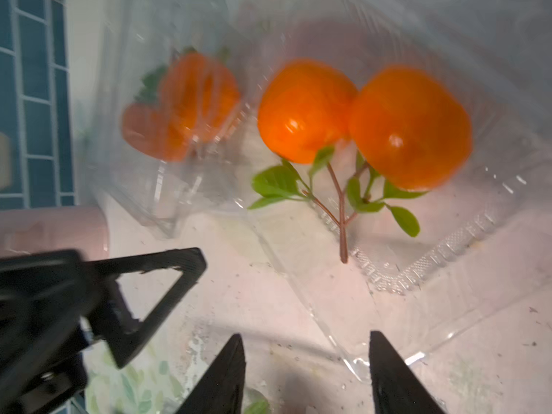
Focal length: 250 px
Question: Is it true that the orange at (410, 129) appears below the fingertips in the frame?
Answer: no

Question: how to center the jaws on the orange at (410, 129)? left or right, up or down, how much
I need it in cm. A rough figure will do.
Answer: right: 5, up: 7

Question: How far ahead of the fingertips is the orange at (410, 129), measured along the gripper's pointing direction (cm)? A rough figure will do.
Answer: 5

